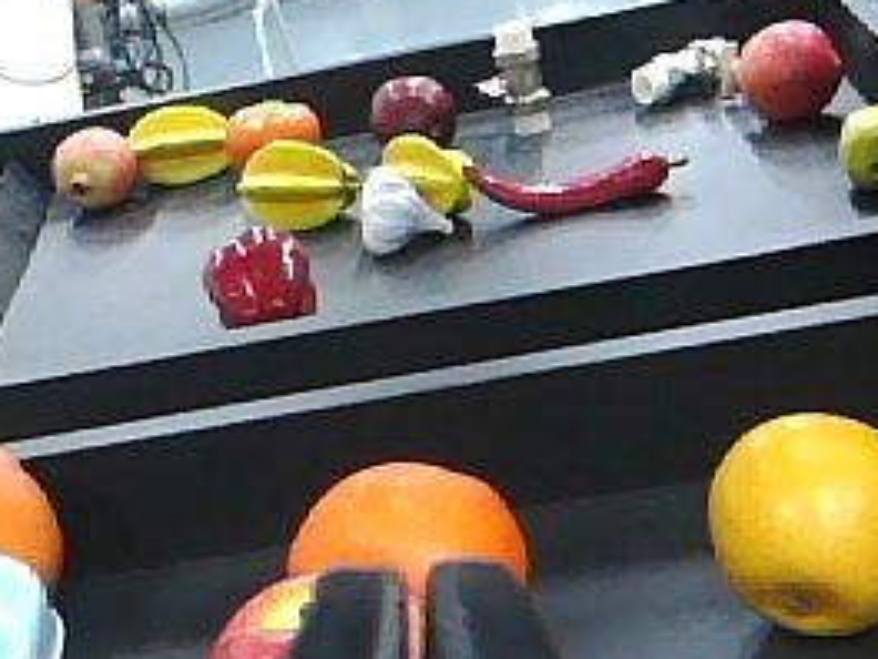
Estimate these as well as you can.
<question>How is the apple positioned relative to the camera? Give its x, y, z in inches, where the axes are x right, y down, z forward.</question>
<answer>[11.8, -6.4, 50.0]</answer>
